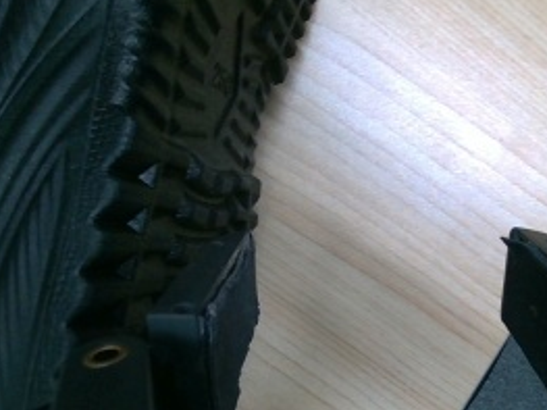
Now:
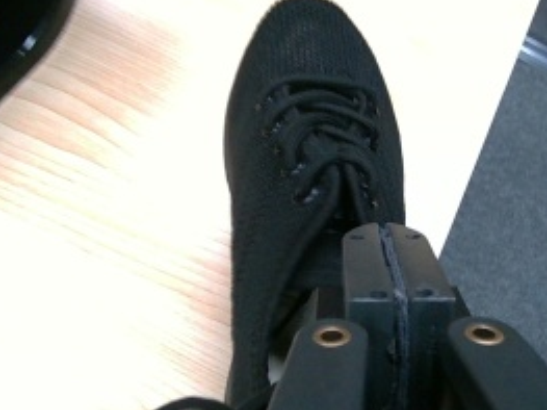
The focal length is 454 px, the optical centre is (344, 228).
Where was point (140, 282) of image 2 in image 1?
hidden
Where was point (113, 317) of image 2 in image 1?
hidden
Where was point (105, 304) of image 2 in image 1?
hidden
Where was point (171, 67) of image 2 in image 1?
out of view
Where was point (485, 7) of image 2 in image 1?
out of view
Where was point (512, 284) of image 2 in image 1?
out of view
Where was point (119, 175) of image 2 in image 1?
hidden
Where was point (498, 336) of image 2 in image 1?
on the gripper
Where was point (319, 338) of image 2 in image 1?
on the gripper
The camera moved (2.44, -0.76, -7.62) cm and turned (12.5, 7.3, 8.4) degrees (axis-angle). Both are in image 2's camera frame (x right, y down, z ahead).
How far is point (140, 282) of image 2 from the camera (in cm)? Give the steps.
Same point in image 1: hidden, so can't triangulate
Depth ~ 23.9 cm
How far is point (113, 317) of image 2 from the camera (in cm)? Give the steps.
Same point in image 1: hidden, so can't triangulate
Depth ~ 23.0 cm
